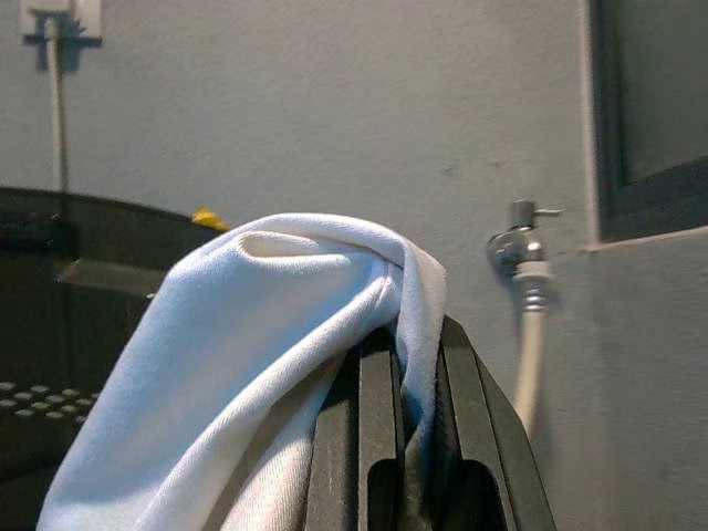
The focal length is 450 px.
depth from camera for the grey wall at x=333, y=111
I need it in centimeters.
Estimated at 50.5 centimeters.

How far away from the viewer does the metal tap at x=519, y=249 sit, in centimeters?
I'd estimate 46.6 centimeters.

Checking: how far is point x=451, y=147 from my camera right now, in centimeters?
Close to 49.4 centimeters.

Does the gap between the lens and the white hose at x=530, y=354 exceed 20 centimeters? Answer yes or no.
Yes

